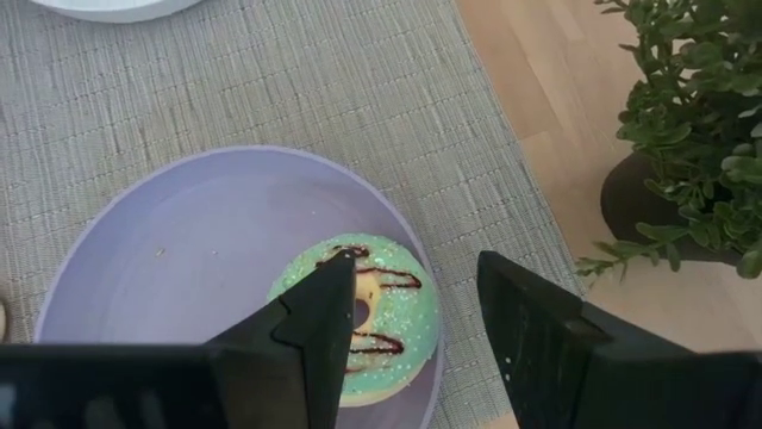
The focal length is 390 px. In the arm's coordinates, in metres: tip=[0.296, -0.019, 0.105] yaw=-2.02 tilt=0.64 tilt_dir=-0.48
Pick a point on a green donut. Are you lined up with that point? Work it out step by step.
Green donut: at (374, 317)
Where the gripper would land if lowered straight down: (400, 300)
Gap right in the image ≈ -0.012 m
Gap up in the image ≈ -0.008 m
Image right, in the arm's axes = (cos(yaw), sin(yaw)) = (cos(-2.02), sin(-2.02)) = (-0.434, -0.901)
Image up, in the arm's axes = (-sin(yaw), cos(yaw)) = (0.901, -0.434)
Move = gap right × image right + gap up × image up = -0.012 × (-0.434, -0.901) + (-0.008) × (0.901, -0.434) = (-0.002, 0.014) m
New position = tip + move = (0.296, -0.019) + (-0.002, 0.014) = (0.294, -0.005) m
Distance to move = √((-0.002)² + 0.014²) = 0.014 m
Lined up (within 0.02 m)? 0.014 < 0.02, so yes
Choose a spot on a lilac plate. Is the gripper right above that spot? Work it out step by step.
Lilac plate: at (177, 250)
Where the gripper would land if lowered straight down: (400, 300)
Gap right in the image ≈ -0.123 m
Gap up in the image ≈ 0.030 m
Image right, in the arm's axes = (cos(yaw), sin(yaw)) = (cos(-2.02), sin(-2.02)) = (-0.434, -0.901)
Image up, in the arm's axes = (-sin(yaw), cos(yaw)) = (0.901, -0.434)
Move = gap right × image right + gap up × image up = -0.123 × (-0.434, -0.901) + 0.030 × (0.901, -0.434) = (0.080, 0.098) m
New position = tip + move = (0.296, -0.019) + (0.080, 0.098) = (0.376, 0.079) m
Distance to move = √(0.080² + 0.098²) = 0.127 m
Lined up (within 0.02 m)? 0.127 ≥ 0.02, so no
